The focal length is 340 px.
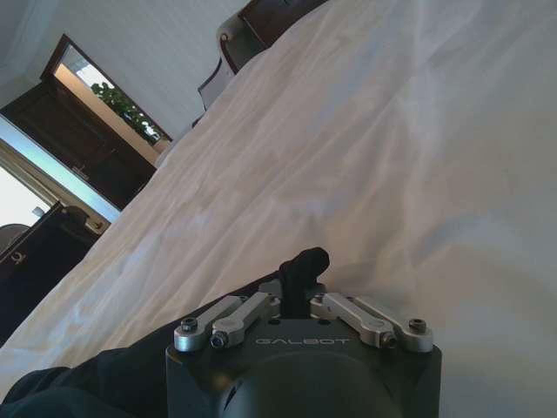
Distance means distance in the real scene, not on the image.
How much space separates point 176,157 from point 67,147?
416.7cm

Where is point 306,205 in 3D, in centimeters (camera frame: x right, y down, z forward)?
(3.0, -0.6, 31.0)

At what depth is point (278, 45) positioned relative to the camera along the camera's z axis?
46.31 inches

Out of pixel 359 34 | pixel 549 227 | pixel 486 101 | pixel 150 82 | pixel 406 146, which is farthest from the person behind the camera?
pixel 150 82

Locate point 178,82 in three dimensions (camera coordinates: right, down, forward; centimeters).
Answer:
(-109.5, -149.8, 391.6)

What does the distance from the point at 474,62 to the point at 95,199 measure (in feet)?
16.388

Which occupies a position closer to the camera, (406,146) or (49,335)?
(406,146)

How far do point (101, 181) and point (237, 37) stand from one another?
286.5cm

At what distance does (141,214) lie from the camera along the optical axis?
0.789 meters

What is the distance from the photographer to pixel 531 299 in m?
0.140

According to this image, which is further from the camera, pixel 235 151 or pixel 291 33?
pixel 291 33

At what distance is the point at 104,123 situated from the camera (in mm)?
4723

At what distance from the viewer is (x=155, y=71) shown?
153.42 inches

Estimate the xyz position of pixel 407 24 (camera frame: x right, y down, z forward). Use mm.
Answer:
(178, -250, 451)

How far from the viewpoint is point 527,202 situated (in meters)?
0.165

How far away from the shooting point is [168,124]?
4.377m

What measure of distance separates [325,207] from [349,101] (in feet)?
0.636

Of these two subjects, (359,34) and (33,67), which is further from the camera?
(33,67)

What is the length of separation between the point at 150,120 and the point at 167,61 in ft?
2.906

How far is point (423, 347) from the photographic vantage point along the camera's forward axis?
0.112 m

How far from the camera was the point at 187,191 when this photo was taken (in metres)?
0.620

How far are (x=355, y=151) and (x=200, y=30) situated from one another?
3683 mm

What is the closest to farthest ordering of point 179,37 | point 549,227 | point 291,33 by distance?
point 549,227 < point 291,33 < point 179,37
